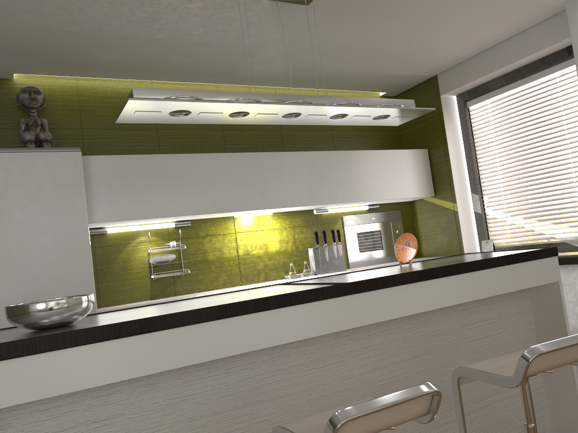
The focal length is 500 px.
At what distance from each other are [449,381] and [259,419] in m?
1.10

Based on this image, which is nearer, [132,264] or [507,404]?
[507,404]

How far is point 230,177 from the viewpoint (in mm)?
3589

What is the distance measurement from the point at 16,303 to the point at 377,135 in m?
3.28

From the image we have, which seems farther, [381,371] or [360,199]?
[360,199]

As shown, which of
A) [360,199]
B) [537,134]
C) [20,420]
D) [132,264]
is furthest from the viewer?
[537,134]

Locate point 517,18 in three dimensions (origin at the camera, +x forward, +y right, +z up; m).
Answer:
(3.38, 1.54, 1.34)

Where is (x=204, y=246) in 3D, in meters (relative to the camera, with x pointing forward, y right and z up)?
(3.78, -0.64, -0.23)

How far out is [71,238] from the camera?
9.60ft

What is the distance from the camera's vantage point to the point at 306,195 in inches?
152

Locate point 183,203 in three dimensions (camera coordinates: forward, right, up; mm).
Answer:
(3404, -720, 90)

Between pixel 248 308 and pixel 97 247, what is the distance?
1.89m

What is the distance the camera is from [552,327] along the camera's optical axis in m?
2.91

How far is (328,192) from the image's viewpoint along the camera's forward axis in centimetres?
397

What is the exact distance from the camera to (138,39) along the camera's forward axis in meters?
2.98

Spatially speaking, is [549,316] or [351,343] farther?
[549,316]

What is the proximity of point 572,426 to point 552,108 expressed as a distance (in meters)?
2.19

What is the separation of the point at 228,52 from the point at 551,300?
8.28ft

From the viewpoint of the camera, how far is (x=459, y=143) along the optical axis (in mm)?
4414

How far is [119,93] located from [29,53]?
2.39 feet

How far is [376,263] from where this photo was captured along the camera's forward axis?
14.8ft

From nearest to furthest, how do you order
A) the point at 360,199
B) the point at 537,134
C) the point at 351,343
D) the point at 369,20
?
the point at 351,343, the point at 369,20, the point at 360,199, the point at 537,134

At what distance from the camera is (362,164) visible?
4161 mm
